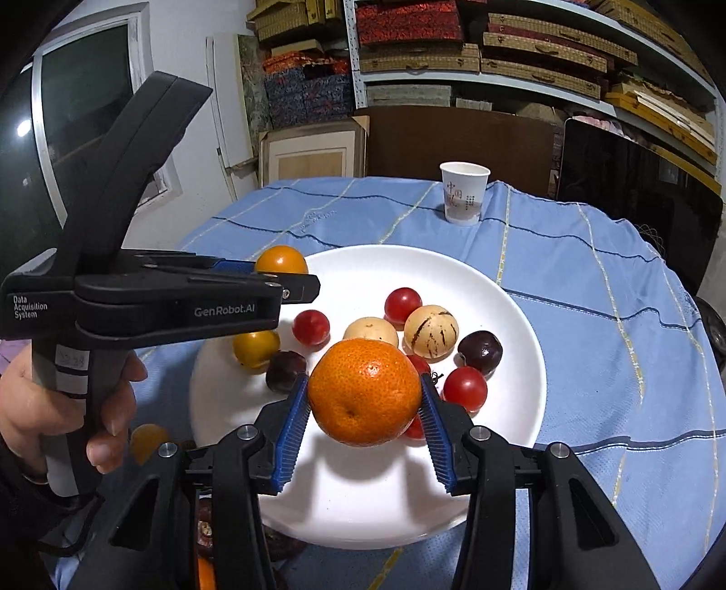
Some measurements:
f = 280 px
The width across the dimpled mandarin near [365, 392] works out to 4.5 centimetres.
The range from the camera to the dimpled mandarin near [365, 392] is 10.1 centimetres.
